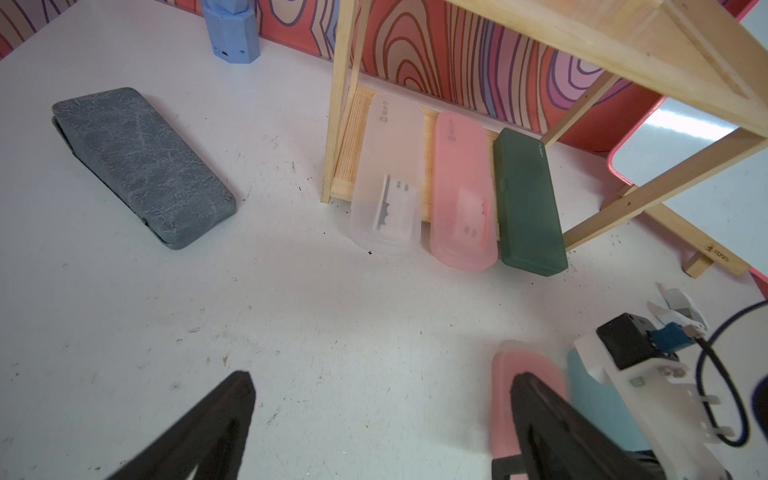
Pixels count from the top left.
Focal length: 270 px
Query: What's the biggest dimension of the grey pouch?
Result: Around 16.4 centimetres, longest side.
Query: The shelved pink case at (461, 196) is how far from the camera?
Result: That's 31.7 centimetres.
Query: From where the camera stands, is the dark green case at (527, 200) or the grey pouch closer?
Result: The nearer one is the grey pouch.
